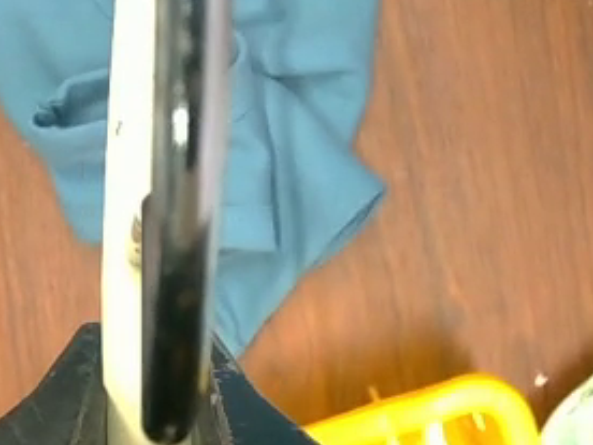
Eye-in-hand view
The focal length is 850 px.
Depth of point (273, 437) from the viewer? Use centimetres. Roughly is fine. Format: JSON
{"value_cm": 9}
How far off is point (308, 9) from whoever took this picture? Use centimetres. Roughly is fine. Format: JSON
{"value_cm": 37}
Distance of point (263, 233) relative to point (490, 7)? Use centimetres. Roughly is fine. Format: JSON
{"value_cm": 14}
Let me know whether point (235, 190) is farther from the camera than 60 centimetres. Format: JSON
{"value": false}
